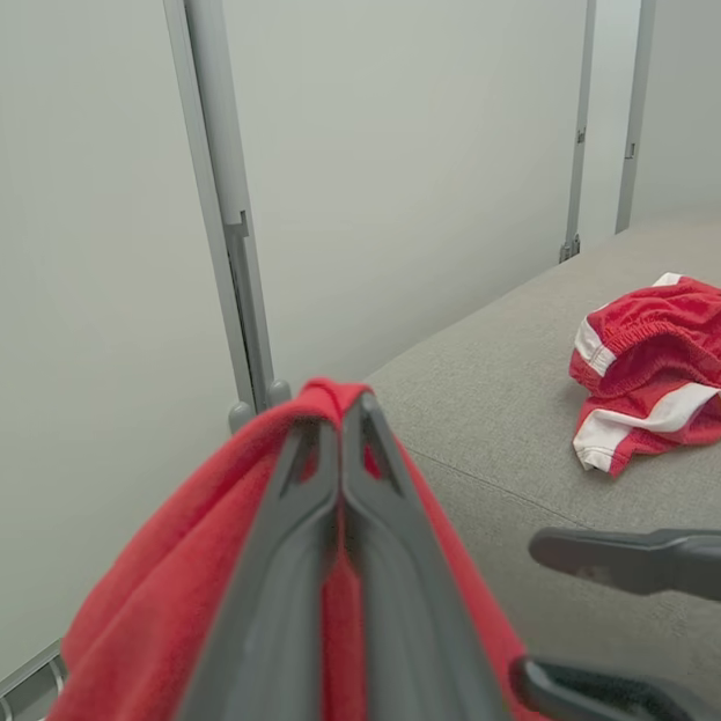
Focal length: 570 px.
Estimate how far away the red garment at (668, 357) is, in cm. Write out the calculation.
Actual size ≈ 13.3 cm
Opposite edges: (647, 289), (696, 443)
Size in the image = √((696 - 647)² + (443 - 289)²) = 162 px
Distance from the camera = focal length · actual size / size in the image = 570 · 13.3 / 162 = 46.8 cm
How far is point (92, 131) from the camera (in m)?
0.572
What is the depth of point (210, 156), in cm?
68.8
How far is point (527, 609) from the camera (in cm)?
44.1
